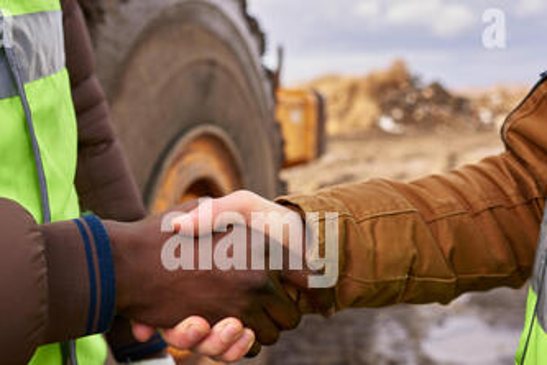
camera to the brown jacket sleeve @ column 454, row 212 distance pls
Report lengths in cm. 99.8 centimetres
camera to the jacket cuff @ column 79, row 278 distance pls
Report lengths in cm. 87.0 centimetres
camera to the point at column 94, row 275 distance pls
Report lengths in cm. 87.9 centimetres
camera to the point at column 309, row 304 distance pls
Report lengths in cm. 106.7 centimetres
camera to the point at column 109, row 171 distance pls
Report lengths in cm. 105.1 centimetres
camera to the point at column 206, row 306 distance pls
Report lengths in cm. 100.2 centimetres
